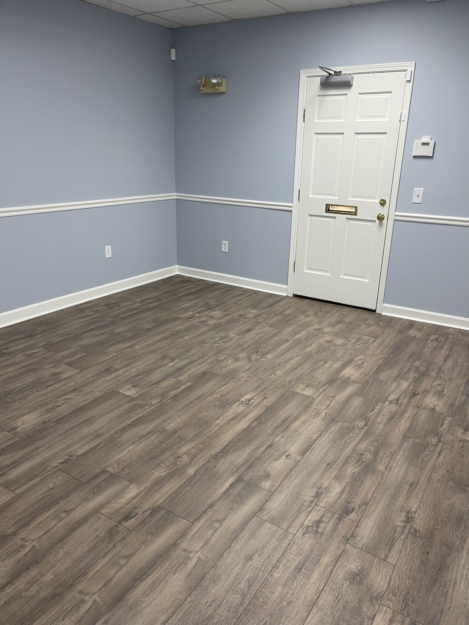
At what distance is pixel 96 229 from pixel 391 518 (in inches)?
141

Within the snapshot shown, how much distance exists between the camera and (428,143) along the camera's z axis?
3.82 m

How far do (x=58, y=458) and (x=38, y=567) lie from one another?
64 cm

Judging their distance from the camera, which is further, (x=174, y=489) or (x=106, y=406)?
(x=106, y=406)

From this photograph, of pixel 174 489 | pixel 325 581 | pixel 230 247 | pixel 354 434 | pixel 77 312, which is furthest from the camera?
pixel 230 247

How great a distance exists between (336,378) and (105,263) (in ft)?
8.60

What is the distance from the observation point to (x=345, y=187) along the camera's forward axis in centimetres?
431

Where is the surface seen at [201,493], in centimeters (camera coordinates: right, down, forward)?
(-14, 78, 206)

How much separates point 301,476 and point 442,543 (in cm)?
62

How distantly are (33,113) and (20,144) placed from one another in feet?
0.90

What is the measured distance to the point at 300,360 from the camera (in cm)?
338

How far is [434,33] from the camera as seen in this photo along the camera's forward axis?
361cm

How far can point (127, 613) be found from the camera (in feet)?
4.98

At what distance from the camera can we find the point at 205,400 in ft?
9.24

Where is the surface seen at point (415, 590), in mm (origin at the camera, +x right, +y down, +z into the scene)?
(618, 946, 1634)

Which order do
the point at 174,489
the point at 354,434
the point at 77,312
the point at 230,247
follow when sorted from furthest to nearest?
the point at 230,247
the point at 77,312
the point at 354,434
the point at 174,489

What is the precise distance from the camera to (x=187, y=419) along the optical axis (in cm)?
262

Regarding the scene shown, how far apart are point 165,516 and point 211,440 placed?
56 cm

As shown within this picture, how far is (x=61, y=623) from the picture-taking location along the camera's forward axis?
1.48 m

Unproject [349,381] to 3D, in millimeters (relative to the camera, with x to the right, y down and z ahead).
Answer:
(745, 447, 3100)

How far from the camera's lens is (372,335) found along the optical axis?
3.88 metres

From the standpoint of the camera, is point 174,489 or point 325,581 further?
point 174,489
